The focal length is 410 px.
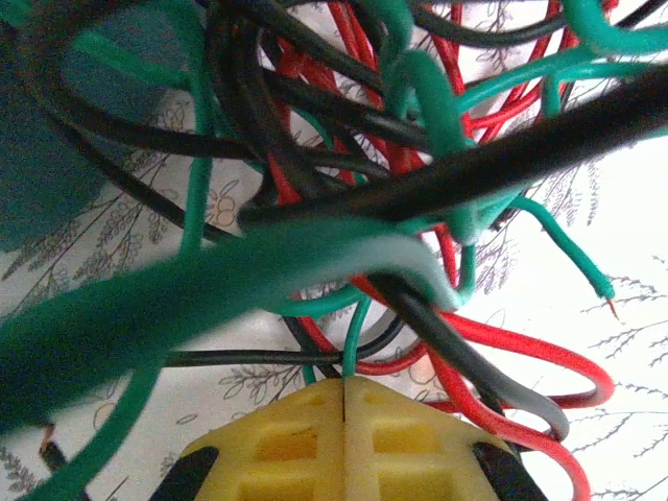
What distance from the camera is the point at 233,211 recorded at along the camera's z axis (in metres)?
0.118

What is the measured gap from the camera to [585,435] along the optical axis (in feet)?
0.359

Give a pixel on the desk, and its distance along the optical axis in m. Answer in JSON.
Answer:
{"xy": [626, 209], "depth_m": 0.119}

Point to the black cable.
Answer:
(470, 167)

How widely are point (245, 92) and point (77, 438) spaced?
0.106 m

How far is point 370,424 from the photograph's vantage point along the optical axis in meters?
0.071

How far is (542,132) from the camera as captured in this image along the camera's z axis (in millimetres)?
36

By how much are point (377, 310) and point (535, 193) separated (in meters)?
0.059

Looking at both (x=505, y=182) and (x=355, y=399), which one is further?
(x=355, y=399)

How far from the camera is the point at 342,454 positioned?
6.2 centimetres

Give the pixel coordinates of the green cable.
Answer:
(353, 334)

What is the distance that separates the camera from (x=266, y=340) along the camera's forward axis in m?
0.113

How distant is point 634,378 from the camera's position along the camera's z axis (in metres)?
0.112

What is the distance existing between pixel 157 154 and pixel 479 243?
9.9 cm

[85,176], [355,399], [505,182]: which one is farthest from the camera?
[85,176]

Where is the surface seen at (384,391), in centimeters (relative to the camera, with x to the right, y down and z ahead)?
(1.0, 2.9, 8.3)

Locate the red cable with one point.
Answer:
(527, 344)

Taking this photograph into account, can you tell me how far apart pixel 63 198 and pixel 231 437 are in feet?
0.246

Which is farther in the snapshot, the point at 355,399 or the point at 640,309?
the point at 640,309

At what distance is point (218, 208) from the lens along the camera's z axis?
11.9cm

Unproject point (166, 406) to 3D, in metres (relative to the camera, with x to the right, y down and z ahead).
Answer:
(-0.047, 0.042, 0.110)
